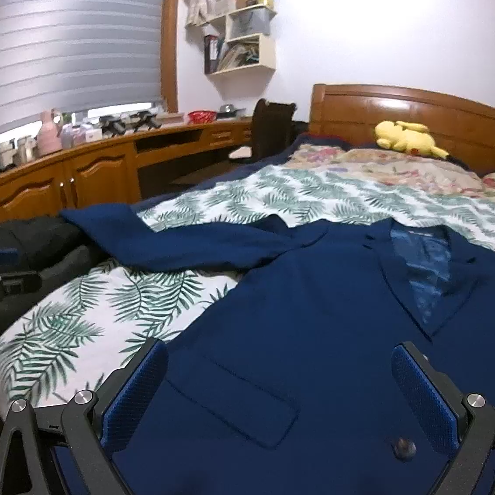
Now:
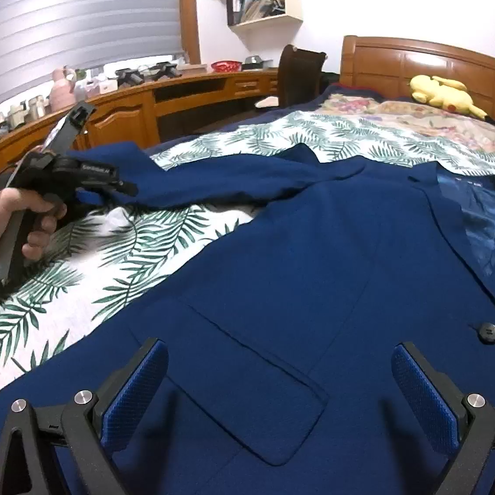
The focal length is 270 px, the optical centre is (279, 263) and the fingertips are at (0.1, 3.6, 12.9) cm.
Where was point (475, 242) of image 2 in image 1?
[418, 290]
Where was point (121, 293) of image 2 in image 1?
[141, 344]
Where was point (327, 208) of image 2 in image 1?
[295, 273]
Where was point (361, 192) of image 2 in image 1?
[323, 256]
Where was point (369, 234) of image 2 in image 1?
[327, 294]
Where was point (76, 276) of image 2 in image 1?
[96, 329]
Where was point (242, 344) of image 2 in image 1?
[240, 377]
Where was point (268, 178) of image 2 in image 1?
[247, 248]
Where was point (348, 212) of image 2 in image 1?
[311, 278]
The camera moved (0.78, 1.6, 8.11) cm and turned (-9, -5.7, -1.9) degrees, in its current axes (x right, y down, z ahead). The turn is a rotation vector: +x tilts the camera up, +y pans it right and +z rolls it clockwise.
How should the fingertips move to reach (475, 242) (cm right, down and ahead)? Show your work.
Same point in image 1: (418, 290)
Lens distortion: too large to triangulate
Depth by eye ≈ 23.7 cm
Right of the camera ≈ 21.3 cm
Down from the camera ≈ -2.3 cm
Offset = (right, down, depth) − fingertips = (21.3, -2.3, 23.7) − (0.1, 3.6, 12.9) = (21.2, -5.9, 10.8) cm
Between the fingers? no
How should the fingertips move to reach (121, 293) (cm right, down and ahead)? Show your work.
Same point in image 1: (141, 344)
Lens distortion: large, but it has little effect on this depth
Corrected for the turn = (141, 344) rotated by (9, 5.7, 1.9) degrees = (175, 293)
Shift in x = 175 − 121 = 54 px
Pixels from centre = 175 − 279 = -104 px
Depth = (focal length × move right − pixels from centre × move ahead) / shift = (270 × 0.78 − (-104) × 8.11) / 54 = (210.6 − (-843.44)) / 54 = 1054.04 / 54 = 19.5 cm
Right of the camera ≈ -13.2 cm
Down from the camera ≈ 2.5 cm
Offset = (right, down, depth) − fingertips = (-13.2, 2.5, 19.5) − (0.1, 3.6, 12.9) = (-13.3, -1.1, 6.6) cm
Between the fingers? no
